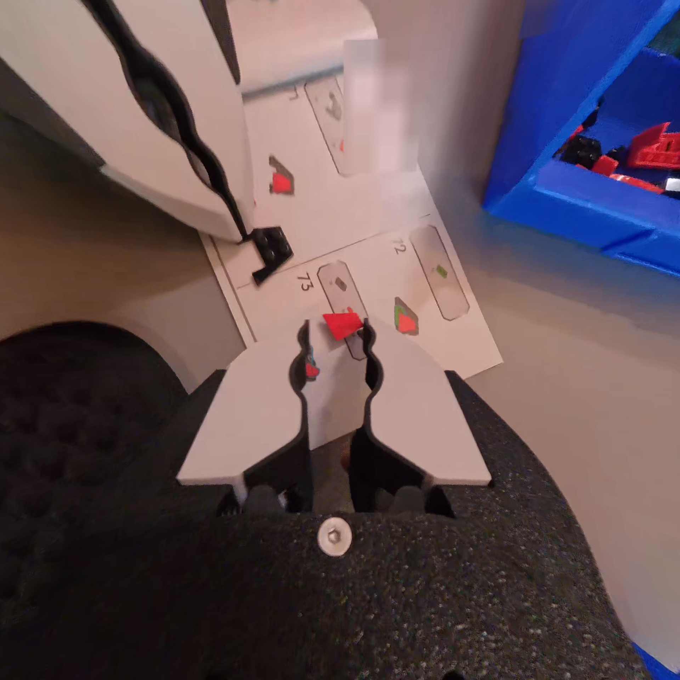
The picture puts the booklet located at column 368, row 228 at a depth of 16 cm.
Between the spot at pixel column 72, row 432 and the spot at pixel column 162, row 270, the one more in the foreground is the spot at pixel column 72, row 432.
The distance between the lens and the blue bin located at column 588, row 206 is 12 cm.
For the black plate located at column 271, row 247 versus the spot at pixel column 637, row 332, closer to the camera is the black plate located at column 271, row 247.
